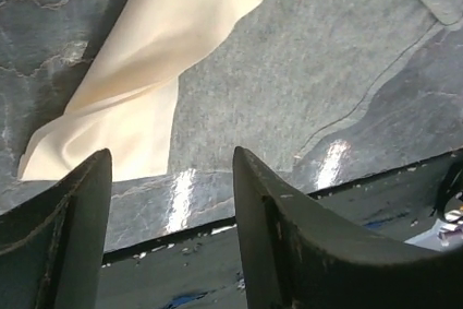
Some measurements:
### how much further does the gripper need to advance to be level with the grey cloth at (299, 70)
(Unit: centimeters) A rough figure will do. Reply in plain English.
The axial distance from the jaws to the grey cloth at (299, 70) is 8 centimeters.

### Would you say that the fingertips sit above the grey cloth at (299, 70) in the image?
No.

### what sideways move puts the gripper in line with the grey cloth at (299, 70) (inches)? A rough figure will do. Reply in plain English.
For the fingers to line up with the grey cloth at (299, 70), the hand should shift 3 inches right.

